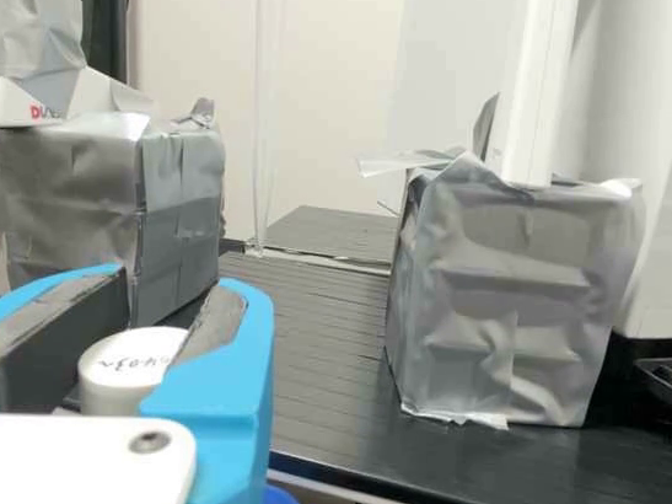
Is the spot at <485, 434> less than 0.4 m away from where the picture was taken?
Yep.
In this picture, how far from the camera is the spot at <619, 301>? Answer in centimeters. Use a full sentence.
The depth of the spot at <619, 301> is 24.5 cm.
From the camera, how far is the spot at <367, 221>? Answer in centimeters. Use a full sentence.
Measured from the camera, the spot at <367, 221> is 69.3 cm away.
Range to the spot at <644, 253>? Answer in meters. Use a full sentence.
The z-distance from the camera to the spot at <644, 253> is 0.257 m.
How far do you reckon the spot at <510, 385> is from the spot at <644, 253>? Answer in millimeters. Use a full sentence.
Measured in 3D, the distance from the spot at <510, 385> to the spot at <644, 253> is 88 mm.
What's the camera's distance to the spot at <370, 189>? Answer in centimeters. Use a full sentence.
From the lens, the spot at <370, 189> is about 109.3 cm away.
